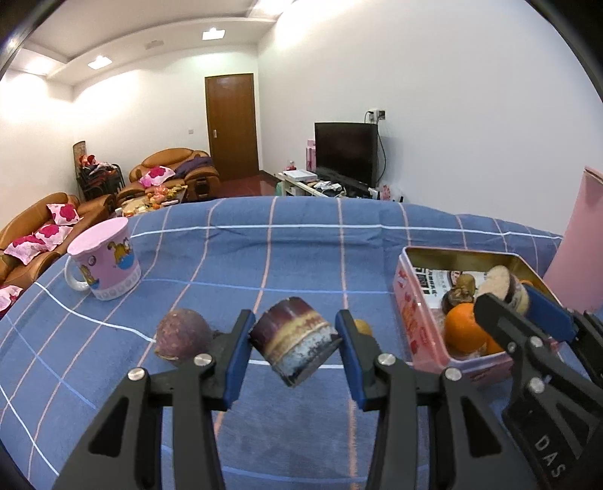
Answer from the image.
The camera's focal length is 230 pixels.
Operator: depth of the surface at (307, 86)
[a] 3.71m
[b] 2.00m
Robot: b
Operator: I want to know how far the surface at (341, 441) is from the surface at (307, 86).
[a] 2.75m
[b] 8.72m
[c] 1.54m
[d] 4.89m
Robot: a
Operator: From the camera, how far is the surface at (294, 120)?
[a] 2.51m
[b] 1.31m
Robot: a
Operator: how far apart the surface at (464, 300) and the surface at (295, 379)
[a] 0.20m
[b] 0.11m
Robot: a
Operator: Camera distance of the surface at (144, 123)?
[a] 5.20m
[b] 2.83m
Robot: b
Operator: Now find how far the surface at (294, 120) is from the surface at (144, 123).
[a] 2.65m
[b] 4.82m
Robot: a
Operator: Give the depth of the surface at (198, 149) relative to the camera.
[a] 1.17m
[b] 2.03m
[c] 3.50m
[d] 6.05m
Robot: c
